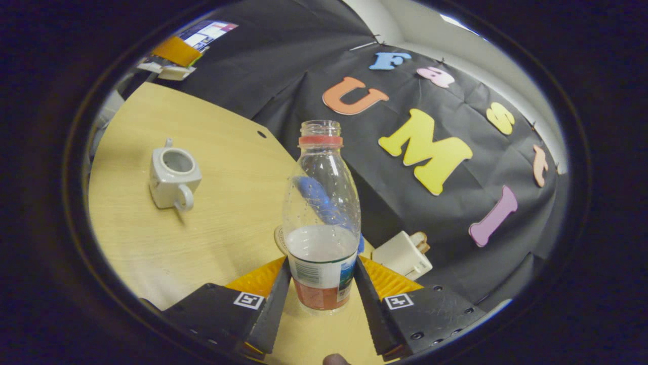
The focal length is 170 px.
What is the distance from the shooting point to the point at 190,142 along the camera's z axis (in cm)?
28.9

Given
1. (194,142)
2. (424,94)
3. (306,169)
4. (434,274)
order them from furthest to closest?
1. (424,94)
2. (434,274)
3. (194,142)
4. (306,169)

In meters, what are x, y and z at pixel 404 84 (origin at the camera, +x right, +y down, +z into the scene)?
(0.449, -0.657, 0.672)

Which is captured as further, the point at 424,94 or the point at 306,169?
the point at 424,94

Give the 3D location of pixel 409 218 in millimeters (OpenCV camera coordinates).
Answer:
(325, 141, 561)

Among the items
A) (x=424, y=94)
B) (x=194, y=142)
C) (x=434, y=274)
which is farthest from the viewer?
(x=424, y=94)

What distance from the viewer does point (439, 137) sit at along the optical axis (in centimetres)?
56.0

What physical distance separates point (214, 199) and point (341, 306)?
0.846 feet

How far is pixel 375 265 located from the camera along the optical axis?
4.43 inches

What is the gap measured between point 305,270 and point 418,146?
0.690 meters

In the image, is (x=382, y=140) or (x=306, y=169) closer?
(x=306, y=169)

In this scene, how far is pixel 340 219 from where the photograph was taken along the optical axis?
0.318 feet

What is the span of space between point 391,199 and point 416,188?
0.117 metres

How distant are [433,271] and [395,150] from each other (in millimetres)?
621

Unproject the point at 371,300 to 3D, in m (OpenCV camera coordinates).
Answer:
(0.027, 0.078, 0.072)

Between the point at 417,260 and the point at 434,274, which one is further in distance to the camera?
the point at 434,274

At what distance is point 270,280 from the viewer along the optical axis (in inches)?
3.50

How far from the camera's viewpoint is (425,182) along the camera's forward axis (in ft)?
1.826

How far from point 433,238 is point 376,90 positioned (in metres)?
0.861

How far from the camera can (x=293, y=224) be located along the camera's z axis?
0.099 meters

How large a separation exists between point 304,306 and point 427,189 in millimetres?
612

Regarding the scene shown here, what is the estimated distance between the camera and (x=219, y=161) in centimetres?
33.6

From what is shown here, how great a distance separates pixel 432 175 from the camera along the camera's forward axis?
55.0 centimetres
